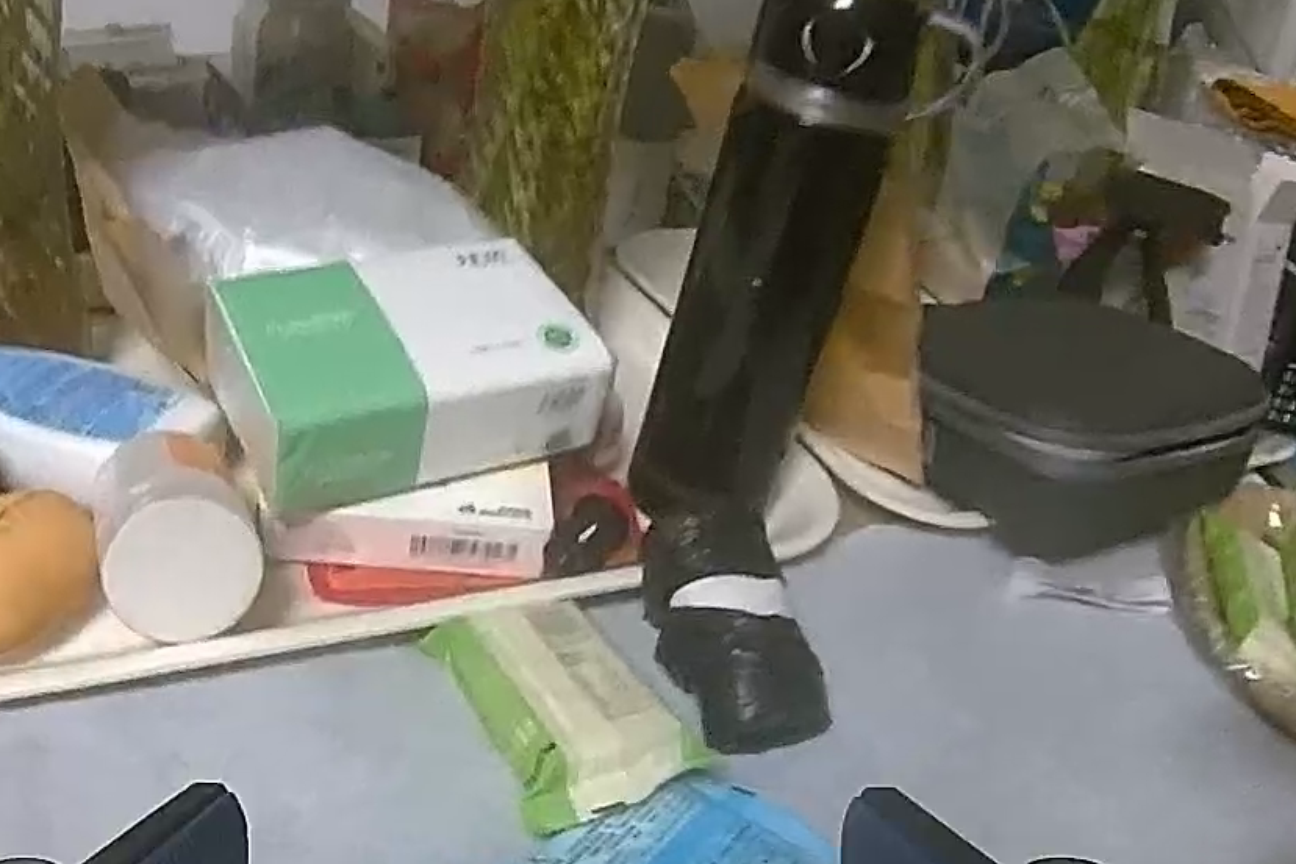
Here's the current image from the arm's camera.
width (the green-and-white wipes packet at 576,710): 5.4cm
